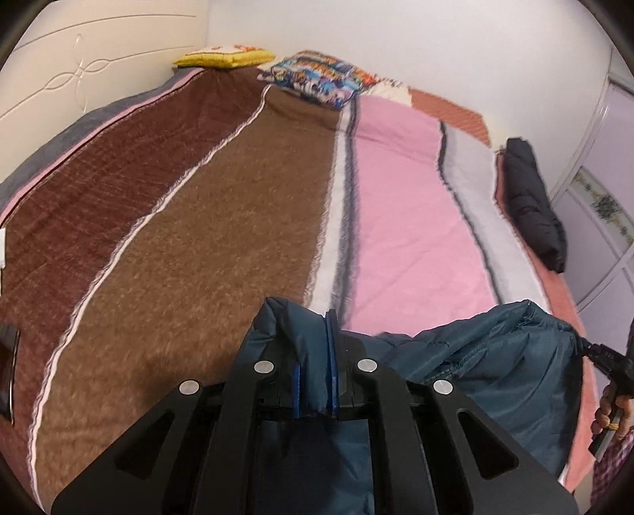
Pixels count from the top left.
[request] Depth to point (x=342, y=249), please. Say it as you would aloud.
[reply] three hundred eighty-six millimetres
[request] Depth to point (x=479, y=81), please. Say it as you would aloud.
[reply] eight hundred thirty-one millimetres
[request] Depth to point (x=251, y=294), please. Say it as you would aloud.
[reply] two hundred ninety-eight millimetres
